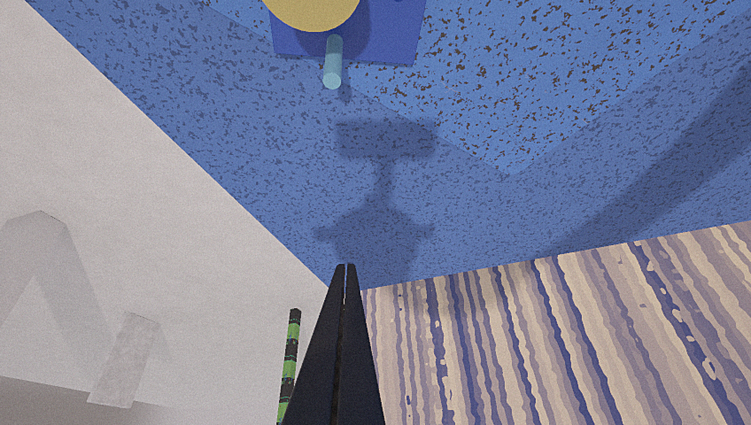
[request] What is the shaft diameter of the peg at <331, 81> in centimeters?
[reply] ~0.9 cm
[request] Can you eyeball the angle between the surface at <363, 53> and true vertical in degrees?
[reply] ~90 degrees
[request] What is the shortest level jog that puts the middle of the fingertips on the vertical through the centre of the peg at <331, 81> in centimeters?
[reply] ~1.1 cm
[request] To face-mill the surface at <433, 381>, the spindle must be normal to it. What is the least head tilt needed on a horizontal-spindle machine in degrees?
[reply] ~0 degrees
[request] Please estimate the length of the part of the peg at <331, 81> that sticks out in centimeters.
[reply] ~4.0 cm
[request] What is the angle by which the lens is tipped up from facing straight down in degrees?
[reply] ~53 degrees
